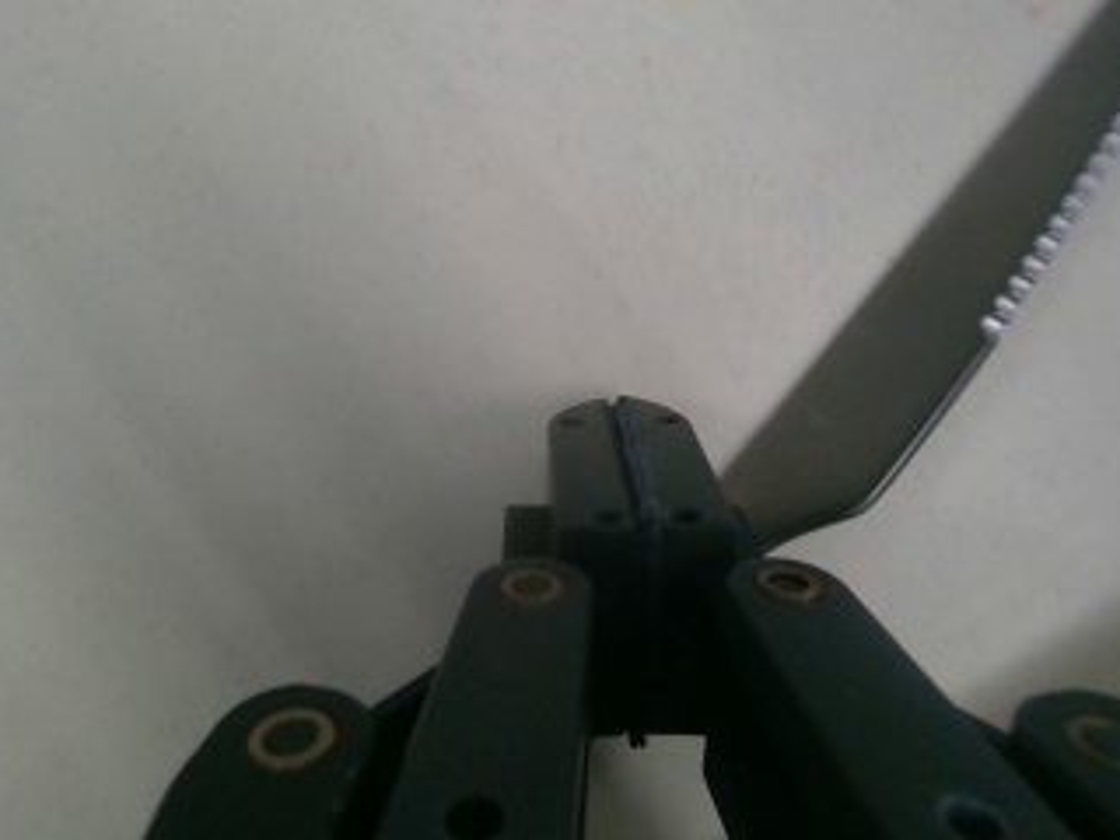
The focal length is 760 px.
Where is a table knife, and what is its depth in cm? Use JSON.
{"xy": [939, 299], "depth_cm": 10.8}
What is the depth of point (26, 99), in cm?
12.2
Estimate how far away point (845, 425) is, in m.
0.109
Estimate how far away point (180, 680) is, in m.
0.119
